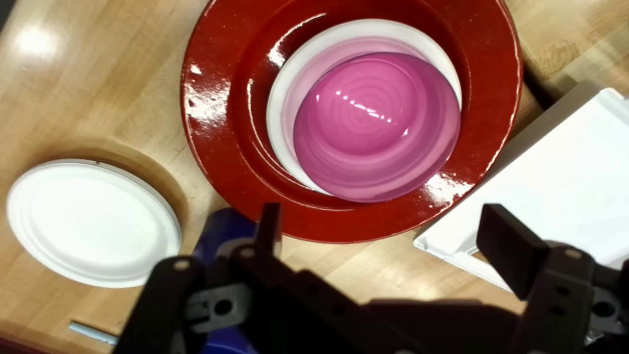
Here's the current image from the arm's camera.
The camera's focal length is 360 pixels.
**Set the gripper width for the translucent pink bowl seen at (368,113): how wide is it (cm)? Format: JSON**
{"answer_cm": 11.8}

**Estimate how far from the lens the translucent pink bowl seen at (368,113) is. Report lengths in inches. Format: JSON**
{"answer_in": 11.6}

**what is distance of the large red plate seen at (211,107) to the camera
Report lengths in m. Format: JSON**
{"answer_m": 0.277}

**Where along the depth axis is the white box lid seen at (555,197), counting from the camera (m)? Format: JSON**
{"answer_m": 0.343}

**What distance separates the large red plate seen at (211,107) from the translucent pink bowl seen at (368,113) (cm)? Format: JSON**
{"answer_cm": 12.5}

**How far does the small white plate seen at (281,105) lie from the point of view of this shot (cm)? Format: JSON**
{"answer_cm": 27.5}

